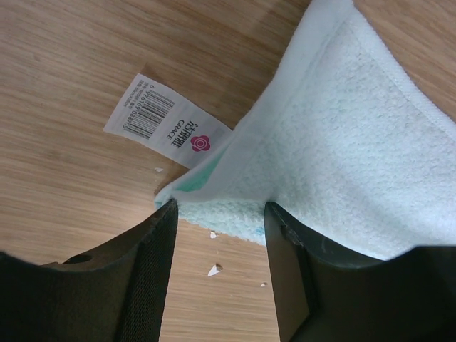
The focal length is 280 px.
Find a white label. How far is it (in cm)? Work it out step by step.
Location: (167, 122)
Opposite edges: (119, 100), (216, 149)
Span in pixels = sqrt((216 - 119)^2 + (149 - 100)^2) = 109 px
True span ≈ 4.6 cm
Distance = focal length * true span / span in pixels = 280 * 4.6 / 109 = 11.8 cm
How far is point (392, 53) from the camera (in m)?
0.112
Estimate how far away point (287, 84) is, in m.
0.111
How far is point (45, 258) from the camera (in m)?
0.172
